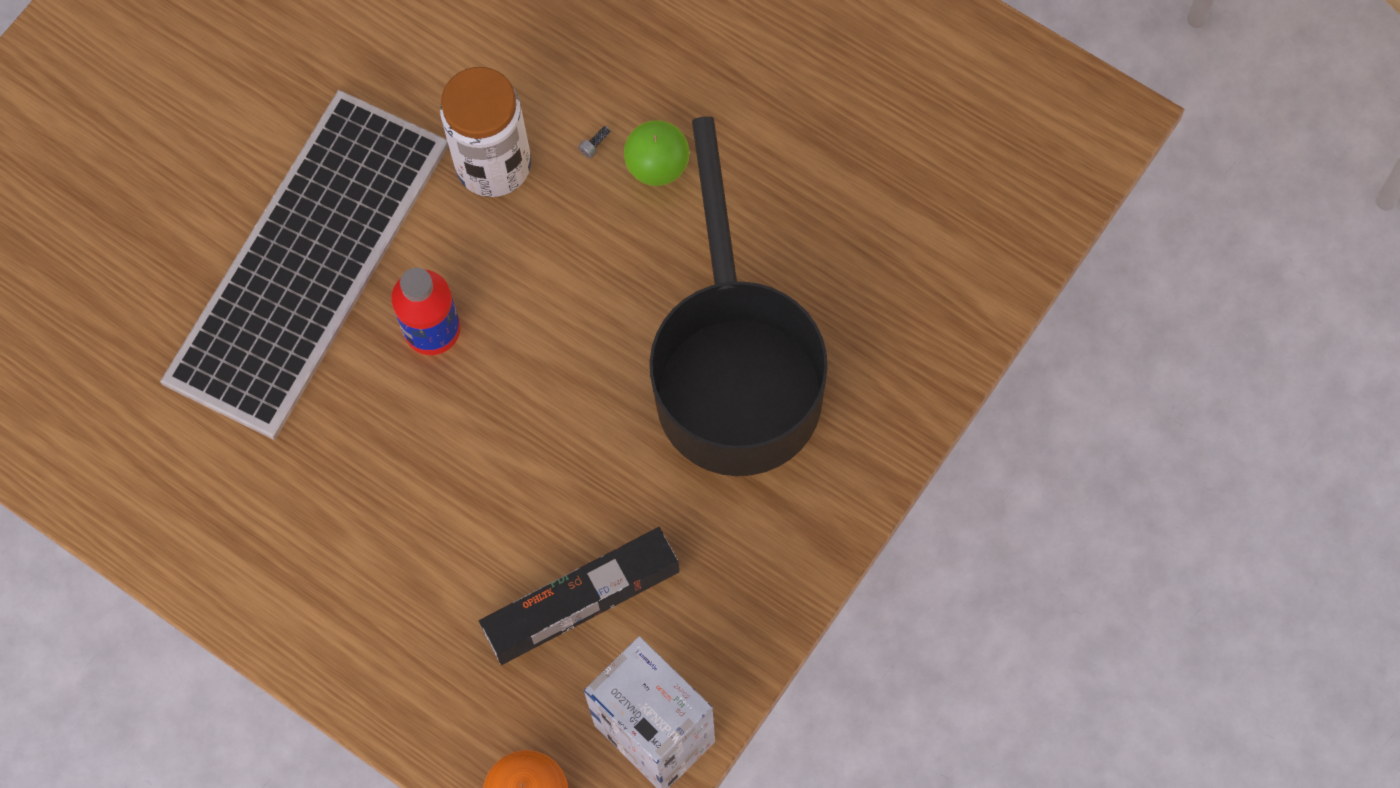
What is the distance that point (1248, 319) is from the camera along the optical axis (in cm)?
343.3

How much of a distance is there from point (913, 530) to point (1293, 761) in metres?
0.580

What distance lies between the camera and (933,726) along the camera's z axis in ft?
10.678

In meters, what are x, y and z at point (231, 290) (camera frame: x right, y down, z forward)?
(-0.470, -0.104, 2.481)

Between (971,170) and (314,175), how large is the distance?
0.670 meters

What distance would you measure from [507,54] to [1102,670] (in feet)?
4.068

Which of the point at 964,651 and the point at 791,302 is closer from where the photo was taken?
the point at 791,302

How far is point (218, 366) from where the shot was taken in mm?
2457

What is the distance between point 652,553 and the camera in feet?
7.718

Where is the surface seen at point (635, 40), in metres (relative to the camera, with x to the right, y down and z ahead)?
(-0.067, -0.369, 2.582)

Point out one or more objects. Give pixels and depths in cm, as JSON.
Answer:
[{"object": "box", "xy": [580, 595], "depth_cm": 234.0}, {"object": "keyboard", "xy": [305, 264], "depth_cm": 248.8}]

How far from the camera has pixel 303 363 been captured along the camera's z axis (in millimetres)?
2453

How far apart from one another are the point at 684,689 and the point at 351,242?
2.016 feet

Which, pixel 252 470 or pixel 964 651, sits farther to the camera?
pixel 964 651

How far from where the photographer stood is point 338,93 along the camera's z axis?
2.554m

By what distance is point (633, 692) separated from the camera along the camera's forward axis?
2192 mm

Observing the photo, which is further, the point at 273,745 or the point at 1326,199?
the point at 1326,199

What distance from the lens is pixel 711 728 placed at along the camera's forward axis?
226.5 centimetres
